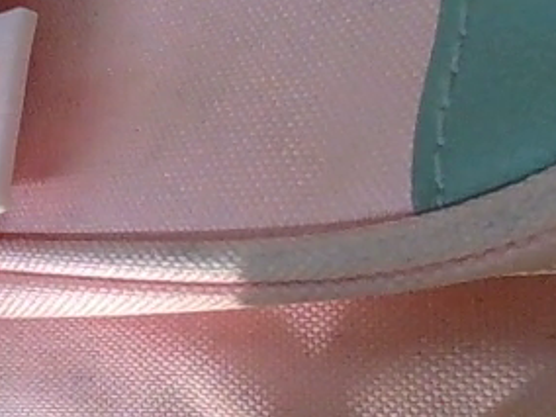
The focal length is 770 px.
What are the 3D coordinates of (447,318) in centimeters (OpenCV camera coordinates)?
(1.8, 1.2, 8.2)

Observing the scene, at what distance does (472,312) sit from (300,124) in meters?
0.027

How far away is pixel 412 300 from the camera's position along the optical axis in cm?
8.3

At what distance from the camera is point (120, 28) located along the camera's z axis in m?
0.096

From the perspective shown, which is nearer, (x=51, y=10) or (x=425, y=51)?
(x=425, y=51)

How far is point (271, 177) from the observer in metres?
0.085

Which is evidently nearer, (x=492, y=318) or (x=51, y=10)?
(x=492, y=318)

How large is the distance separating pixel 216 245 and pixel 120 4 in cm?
3.4

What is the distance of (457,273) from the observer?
73mm

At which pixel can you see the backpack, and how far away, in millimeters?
(261,390), 89 millimeters

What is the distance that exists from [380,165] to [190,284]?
0.025 metres

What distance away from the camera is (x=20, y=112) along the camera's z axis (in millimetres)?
103

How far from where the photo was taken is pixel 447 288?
82 mm

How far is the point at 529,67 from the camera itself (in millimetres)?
72

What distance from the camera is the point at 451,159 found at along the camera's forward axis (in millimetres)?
75

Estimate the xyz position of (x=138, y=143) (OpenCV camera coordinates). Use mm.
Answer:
(-17, -8, 93)
